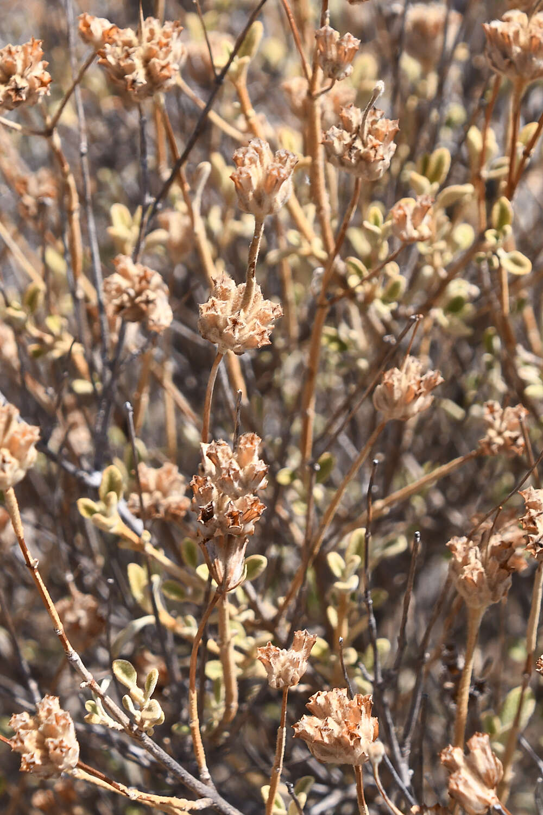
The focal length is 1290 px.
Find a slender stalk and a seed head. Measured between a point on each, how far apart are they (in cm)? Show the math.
Slender stalk: at (194, 694), depth ≈ 32.2 cm
Seed head: at (237, 318), depth ≈ 30.9 cm
Gap across the image ≈ 9.3 cm
Depth gap = 32.2 - 30.9 = 1.3 cm
Total distance = √(gap across the image² + depth gap²) = √(9.3² + 1.3²) = 9.4 cm
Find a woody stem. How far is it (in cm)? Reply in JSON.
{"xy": [467, 673], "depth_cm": 33.7}
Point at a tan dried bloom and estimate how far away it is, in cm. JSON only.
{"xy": [144, 58], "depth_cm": 36.1}
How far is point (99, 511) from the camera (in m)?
0.380
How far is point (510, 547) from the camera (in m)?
0.334
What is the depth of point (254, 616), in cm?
41.8
